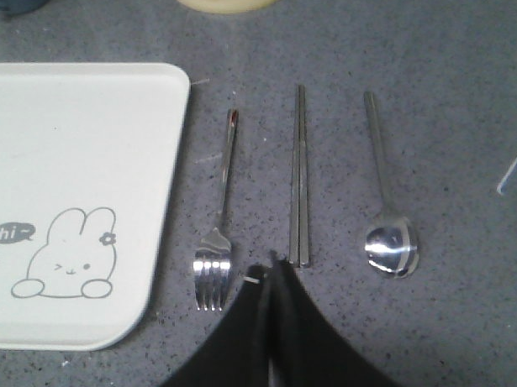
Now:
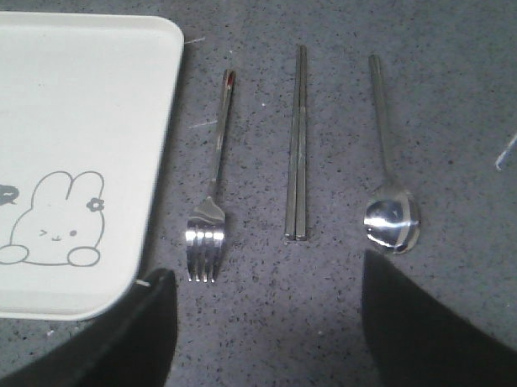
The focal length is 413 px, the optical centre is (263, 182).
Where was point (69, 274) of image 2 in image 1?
[82, 306]
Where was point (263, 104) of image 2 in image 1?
[265, 139]
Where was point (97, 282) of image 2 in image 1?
[110, 313]
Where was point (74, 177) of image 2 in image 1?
[87, 213]
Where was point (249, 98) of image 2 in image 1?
[251, 134]
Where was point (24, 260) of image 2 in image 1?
[40, 294]
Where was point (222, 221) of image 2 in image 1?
[228, 251]
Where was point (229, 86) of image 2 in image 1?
[232, 124]
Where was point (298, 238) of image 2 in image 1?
[302, 266]
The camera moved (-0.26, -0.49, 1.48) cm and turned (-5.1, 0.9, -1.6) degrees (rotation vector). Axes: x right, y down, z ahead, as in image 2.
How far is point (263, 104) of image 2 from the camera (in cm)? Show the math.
Match in image 1: (265, 139)
Lens distortion: small
Without the rotation = (265, 139) rotated by (5.1, -0.9, 1.6) degrees = (260, 101)
Shift in x = 260 - 263 = -3 px, too small to triangulate
Depth by eye: about 33.6 cm
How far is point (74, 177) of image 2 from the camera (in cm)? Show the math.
Match in image 1: (87, 213)
Lens distortion: small
Without the rotation = (87, 213) rotated by (5.1, -0.9, 1.6) degrees = (79, 171)
Shift in y = 171 - 177 = -6 px, too small to triangulate
Depth by eye: about 29.8 cm
